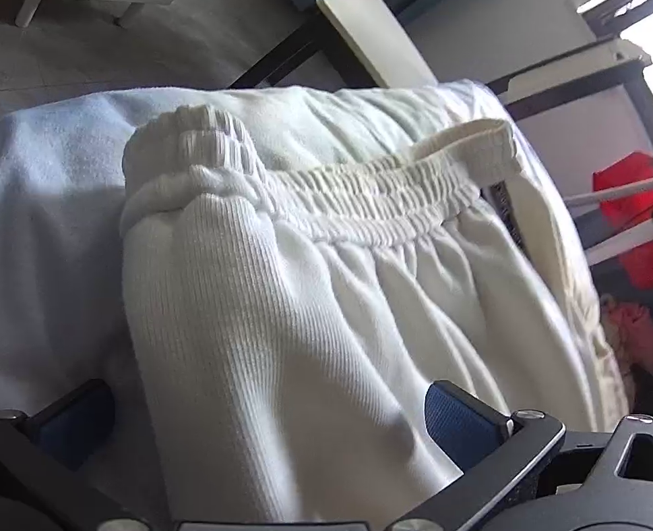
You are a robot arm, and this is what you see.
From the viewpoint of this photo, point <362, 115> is 0.39 m away.
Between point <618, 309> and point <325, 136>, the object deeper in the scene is point <618, 309>.
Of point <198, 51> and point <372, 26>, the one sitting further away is point <198, 51>.
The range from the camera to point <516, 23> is 1.68 m.
